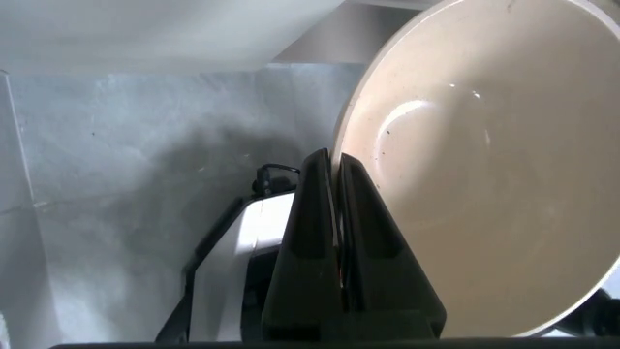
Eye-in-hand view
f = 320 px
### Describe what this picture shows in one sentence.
A gripper with two dark fingers holds the rim of a round, shiny beige dish above a grey tiled floor, with white surfaces at the top of the view.

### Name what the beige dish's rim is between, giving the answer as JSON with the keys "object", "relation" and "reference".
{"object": "rim of the beige dish", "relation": "between", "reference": "two dark gripper fingers"}

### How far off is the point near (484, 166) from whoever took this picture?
188 mm

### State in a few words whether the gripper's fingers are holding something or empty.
Holding something

